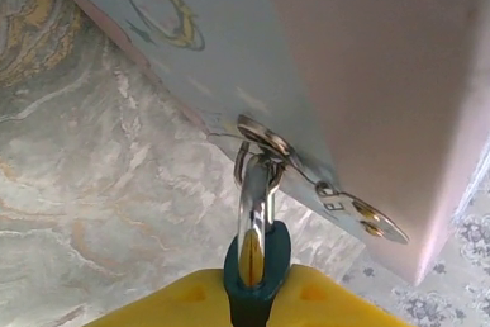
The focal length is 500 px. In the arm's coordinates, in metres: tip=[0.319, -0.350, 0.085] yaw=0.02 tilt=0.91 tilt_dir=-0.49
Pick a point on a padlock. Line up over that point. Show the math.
Padlock: at (279, 262)
Going straight down, the gripper lands at: (45, 121)
Offset right in the picture: about 0.006 m
Offset up in the picture: about 0.010 m (as if seen from straight overhead; perspective puts the point's pixel below the landing spot)
Picture right, in the arm's axes = (cos(yaw), sin(yaw)) = (cos(0.02), sin(0.02)) = (1.000, 0.020)
Picture up, in the arm's axes = (-sin(yaw), cos(yaw)) = (-0.020, 1.000)
Move = offset right * picture right + offset up * picture up = 0.006 * (1.000, 0.020) + 0.010 * (-0.020, 1.000) = (0.006, 0.010) m
Goal = tip + move = (0.319, -0.350) + (0.006, 0.010) = (0.325, -0.340) m
Length of the move = sqrt(0.006^2 + 0.010^2) = 0.012 m
Already lined up (within 0.02 m)? 0.012 < 0.02, so yes
